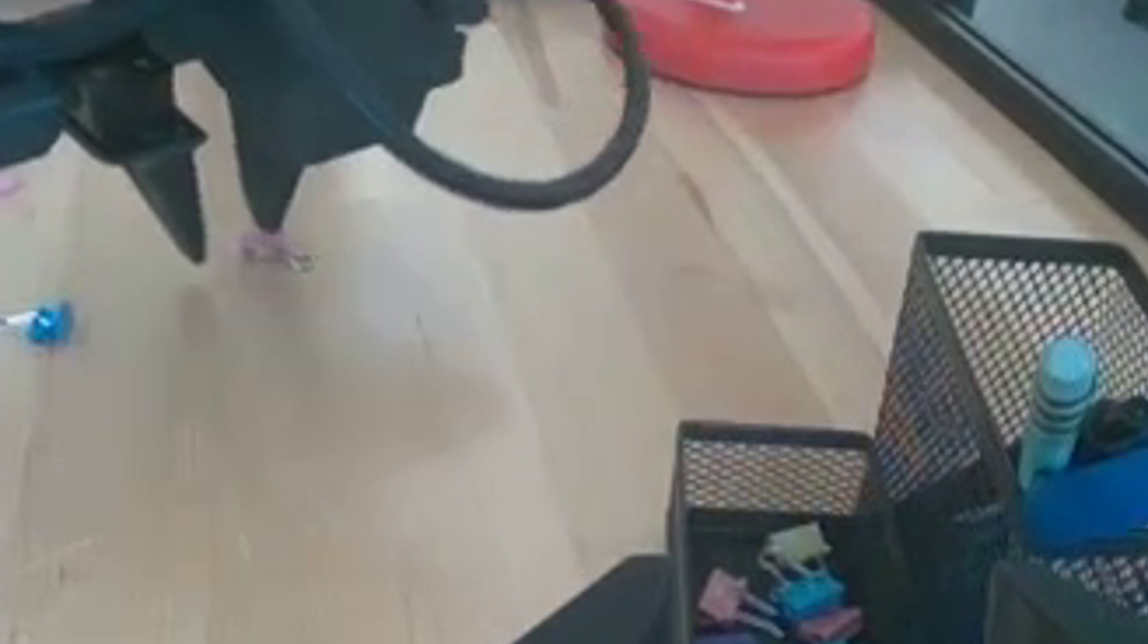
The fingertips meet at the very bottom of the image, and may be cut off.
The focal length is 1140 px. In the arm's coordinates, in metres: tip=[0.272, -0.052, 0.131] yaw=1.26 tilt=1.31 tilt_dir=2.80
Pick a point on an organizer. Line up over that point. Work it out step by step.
Organizer: pixel (932, 565)
Going straight down, the gripper lands: below the image
Gap right in the image ≈ 0.049 m
Gap up in the image ≈ 0.131 m
Image right, in the arm's axes = (cos(yaw), sin(yaw)) = (cos(1.26), sin(1.26)) = (0.306, 0.952)
Image up, in the arm's axes = (-sin(yaw), cos(yaw)) = (-0.952, 0.306)
Move = gap right × image right + gap up × image up = 0.049 × (0.306, 0.952) + 0.131 × (-0.952, 0.306) = (-0.110, 0.087) m
Target = tip + move = (0.272, -0.052) + (-0.110, 0.087) = (0.162, 0.035) m
Distance to move = √((-0.110)² + 0.087²) = 0.140 m
Lined up to begin with (within 0.02 m)? 0.140 ≥ 0.02, so no
